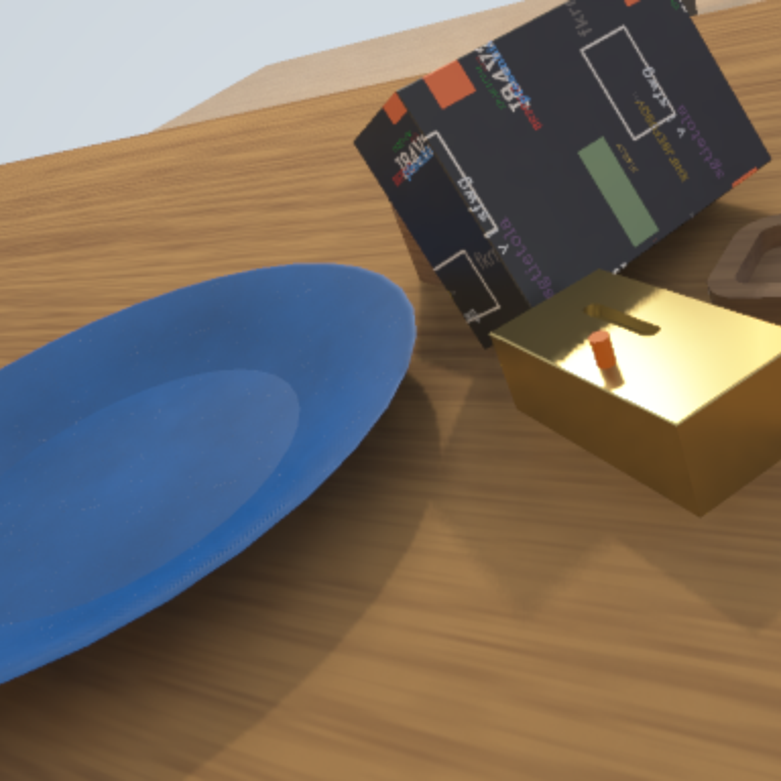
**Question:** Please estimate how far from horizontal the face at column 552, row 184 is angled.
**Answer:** about 66 degrees

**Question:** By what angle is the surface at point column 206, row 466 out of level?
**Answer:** about 0 degrees

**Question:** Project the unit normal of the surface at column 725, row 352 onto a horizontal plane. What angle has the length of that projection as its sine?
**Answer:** about 0 degrees

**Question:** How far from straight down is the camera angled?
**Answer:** about 63 degrees

